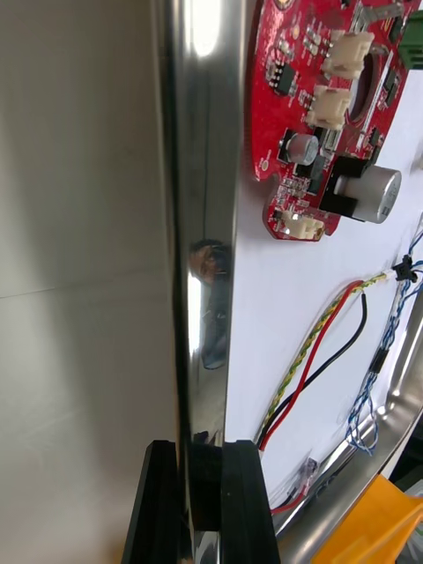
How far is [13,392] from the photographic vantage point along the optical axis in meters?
0.124

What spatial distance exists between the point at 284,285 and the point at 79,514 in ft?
0.512

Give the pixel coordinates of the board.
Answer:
(309, 106)

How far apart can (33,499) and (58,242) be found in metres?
0.120

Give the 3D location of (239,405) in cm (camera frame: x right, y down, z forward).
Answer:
(2.1, 7.4, 20.8)

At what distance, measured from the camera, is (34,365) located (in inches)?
4.85

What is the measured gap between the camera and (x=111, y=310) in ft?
0.428

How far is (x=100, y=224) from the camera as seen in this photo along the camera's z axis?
0.114 m

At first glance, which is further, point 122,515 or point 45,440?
point 122,515

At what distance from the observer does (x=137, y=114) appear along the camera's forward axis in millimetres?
105

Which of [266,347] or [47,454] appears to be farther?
[266,347]

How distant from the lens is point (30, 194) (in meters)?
0.099

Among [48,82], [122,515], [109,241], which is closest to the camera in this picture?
[48,82]

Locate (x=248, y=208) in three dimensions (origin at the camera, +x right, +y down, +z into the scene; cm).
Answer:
(1.8, -3.0, 14.4)

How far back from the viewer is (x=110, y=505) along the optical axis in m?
0.182

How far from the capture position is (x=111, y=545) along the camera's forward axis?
0.200 m

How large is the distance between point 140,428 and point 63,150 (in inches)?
5.10

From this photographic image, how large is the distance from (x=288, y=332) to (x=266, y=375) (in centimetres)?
3.0

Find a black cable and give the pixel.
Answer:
(336,353)
